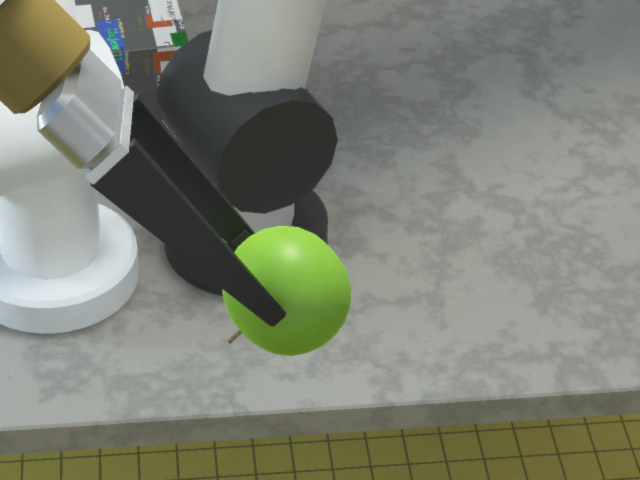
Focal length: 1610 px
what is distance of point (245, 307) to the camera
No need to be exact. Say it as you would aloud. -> seventy-nine centimetres
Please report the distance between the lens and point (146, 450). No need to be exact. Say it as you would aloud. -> two hundred sixteen centimetres
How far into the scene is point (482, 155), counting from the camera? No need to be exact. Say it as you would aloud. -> one hundred forty-five centimetres
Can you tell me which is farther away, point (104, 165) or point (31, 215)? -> point (31, 215)
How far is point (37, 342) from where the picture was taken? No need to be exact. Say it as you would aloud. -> one hundred twenty-five centimetres
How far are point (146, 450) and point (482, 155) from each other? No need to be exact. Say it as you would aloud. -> eighty-eight centimetres
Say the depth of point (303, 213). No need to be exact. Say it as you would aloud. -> one hundred thirty-three centimetres
